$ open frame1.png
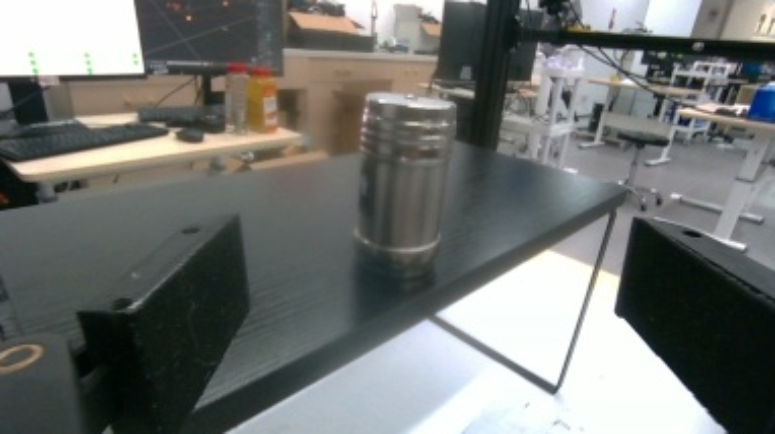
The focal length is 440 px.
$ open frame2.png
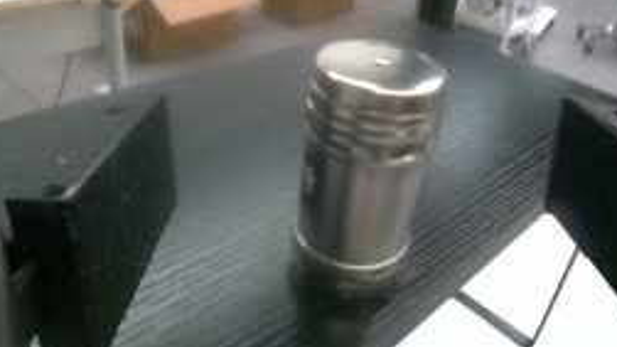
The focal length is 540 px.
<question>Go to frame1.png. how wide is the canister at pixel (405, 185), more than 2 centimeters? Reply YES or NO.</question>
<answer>YES</answer>
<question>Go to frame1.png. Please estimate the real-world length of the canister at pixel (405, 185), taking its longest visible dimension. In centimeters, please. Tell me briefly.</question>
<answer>close to 7.8 centimeters</answer>
